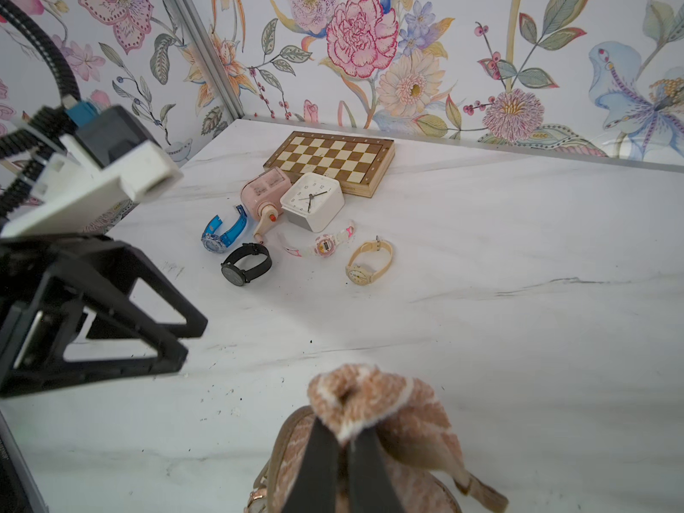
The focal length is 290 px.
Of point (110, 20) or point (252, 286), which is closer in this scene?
point (252, 286)

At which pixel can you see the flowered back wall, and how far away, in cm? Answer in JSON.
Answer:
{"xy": [427, 66], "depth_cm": 51.1}

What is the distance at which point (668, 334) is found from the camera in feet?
0.956

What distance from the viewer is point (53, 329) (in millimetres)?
141

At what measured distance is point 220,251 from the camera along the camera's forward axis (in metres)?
0.502

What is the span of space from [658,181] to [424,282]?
34.8 centimetres

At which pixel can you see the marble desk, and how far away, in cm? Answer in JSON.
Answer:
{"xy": [561, 266], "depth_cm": 35.4}

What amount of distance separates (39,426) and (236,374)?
0.925 feet

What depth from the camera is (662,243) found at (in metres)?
0.342

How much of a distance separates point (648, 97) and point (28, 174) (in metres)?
0.672

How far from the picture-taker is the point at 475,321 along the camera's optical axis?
34.0 centimetres

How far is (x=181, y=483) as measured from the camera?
31.4 centimetres

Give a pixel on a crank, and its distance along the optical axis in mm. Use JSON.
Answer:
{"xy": [266, 220], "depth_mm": 494}

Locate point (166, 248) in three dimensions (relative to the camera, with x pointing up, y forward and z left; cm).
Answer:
(1.5, 55.0, 33.7)

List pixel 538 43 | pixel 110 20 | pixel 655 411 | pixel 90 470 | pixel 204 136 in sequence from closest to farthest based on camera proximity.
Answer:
pixel 655 411
pixel 90 470
pixel 538 43
pixel 110 20
pixel 204 136

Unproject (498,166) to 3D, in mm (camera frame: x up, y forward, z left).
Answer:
(140, 472, -259)

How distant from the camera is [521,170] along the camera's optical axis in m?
0.456

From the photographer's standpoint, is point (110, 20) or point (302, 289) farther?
point (110, 20)

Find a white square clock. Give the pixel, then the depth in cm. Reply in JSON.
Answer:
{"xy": [314, 201], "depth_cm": 47.5}

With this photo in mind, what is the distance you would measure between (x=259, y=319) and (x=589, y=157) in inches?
22.14

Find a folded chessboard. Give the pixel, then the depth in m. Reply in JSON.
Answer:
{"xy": [329, 160], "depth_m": 0.542}

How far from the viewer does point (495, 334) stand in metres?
0.327
